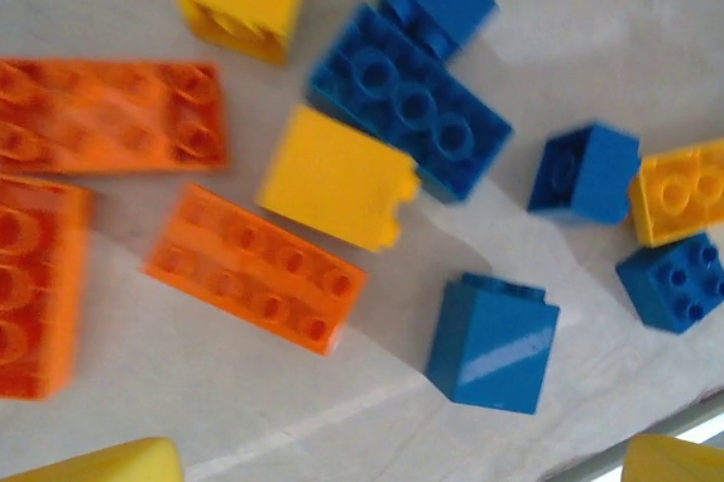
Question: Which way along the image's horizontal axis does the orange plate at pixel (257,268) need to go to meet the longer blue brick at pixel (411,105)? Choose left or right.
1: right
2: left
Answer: 1

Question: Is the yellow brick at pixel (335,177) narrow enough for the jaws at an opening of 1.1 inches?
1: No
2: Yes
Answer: 1

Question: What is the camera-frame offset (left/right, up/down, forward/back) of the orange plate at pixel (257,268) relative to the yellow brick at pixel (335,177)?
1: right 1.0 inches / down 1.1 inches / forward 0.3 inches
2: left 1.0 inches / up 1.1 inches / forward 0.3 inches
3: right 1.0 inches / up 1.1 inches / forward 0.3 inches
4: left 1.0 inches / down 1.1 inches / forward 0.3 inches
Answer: 4

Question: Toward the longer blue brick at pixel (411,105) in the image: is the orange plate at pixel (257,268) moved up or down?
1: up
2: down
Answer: 1

